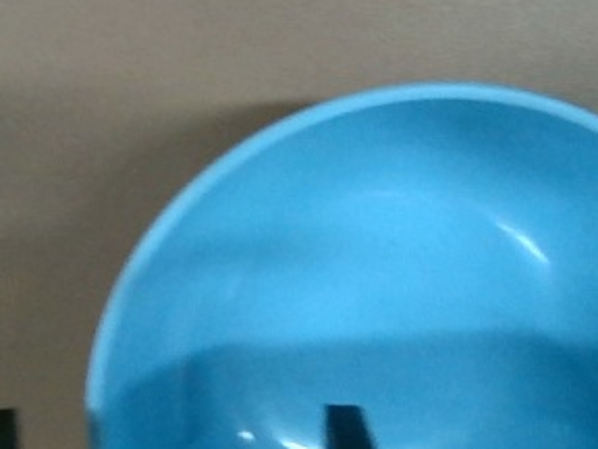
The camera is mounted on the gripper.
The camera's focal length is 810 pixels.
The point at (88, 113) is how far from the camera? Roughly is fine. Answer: Roughly 195 mm from the viewpoint.
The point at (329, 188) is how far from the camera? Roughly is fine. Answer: Roughly 191 mm from the viewpoint.
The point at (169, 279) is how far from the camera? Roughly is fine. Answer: Roughly 169 mm from the viewpoint.
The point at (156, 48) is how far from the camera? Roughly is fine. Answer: Roughly 193 mm from the viewpoint.
